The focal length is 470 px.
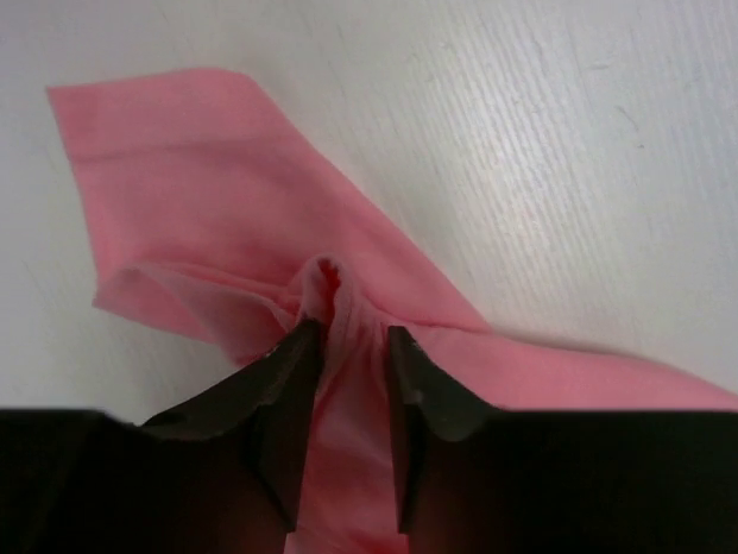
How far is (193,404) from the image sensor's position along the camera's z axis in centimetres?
8.5

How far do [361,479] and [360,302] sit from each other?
64 millimetres

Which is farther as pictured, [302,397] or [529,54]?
[529,54]

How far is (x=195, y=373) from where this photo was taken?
6.90 inches

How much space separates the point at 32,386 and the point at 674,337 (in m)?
0.246

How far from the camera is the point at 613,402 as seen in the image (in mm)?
163

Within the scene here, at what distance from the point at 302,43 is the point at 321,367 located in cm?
10.9

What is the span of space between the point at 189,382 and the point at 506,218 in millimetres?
133

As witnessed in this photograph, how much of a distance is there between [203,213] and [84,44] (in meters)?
0.072

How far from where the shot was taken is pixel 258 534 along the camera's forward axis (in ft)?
0.246

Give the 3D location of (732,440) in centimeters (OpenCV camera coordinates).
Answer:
(2.7, 1.2, 3.4)

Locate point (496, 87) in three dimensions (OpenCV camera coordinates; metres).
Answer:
(0.043, -0.064, 0.158)

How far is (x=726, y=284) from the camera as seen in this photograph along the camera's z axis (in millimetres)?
166

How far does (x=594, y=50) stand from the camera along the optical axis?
0.155 metres

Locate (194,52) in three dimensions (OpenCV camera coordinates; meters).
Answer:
(-0.060, -0.076, 0.159)

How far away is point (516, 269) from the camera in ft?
0.550

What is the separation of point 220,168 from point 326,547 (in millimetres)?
139

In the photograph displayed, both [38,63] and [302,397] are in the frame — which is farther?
[38,63]

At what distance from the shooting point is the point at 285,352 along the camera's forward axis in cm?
11.9

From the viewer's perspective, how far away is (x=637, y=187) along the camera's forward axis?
6.38 inches
